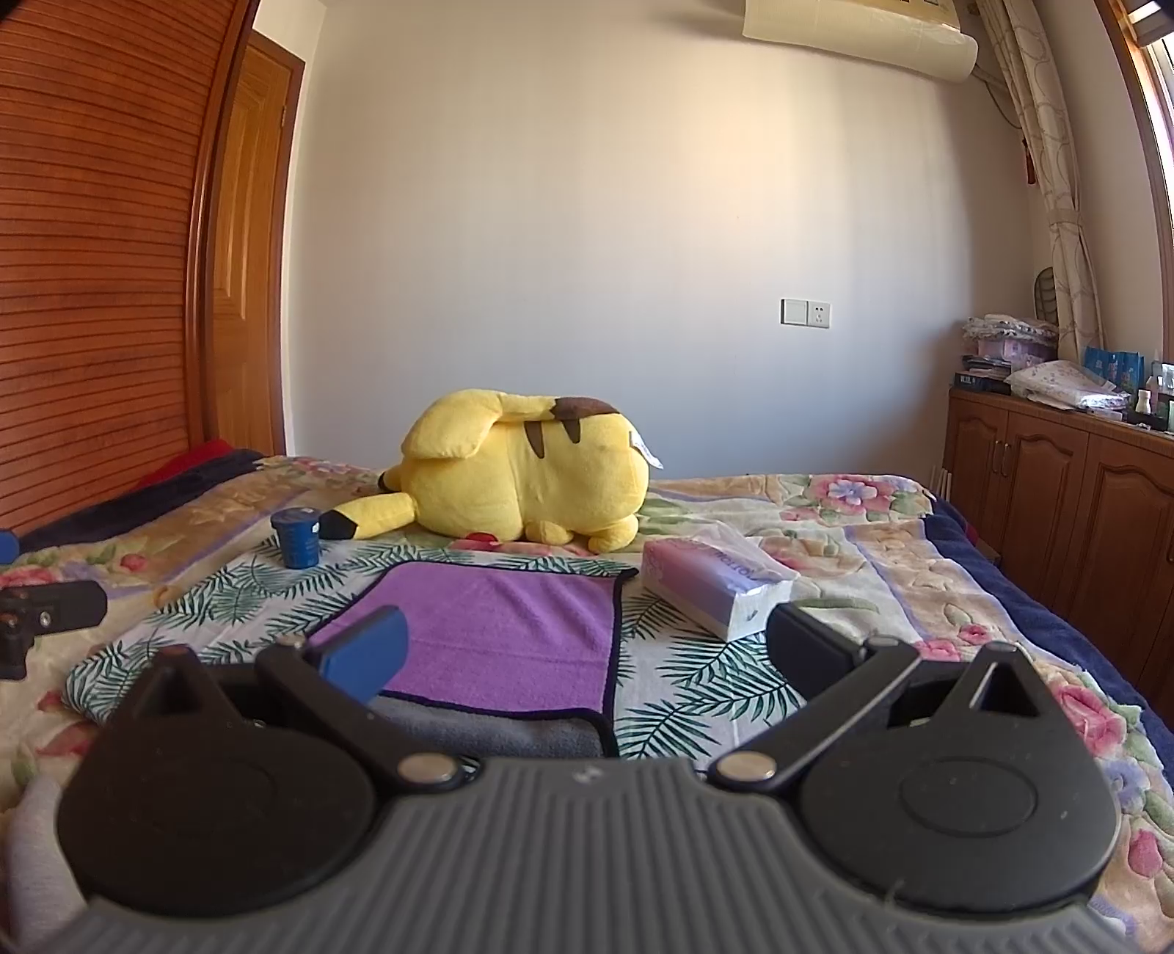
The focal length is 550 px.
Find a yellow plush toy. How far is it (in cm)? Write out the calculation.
Position in the image: (491, 461)
Opposite edges: (487, 532), (494, 391)
Apparent size = √((494 − 487)² + (532 − 391)²) = 141 px
Actual size ≈ 21.0 cm
Distance = focal length × actual size / apparent size = 550 × 21.0 / 141 = 81.9 cm
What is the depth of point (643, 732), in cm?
36.3
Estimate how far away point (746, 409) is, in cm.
170.4
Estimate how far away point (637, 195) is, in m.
1.578
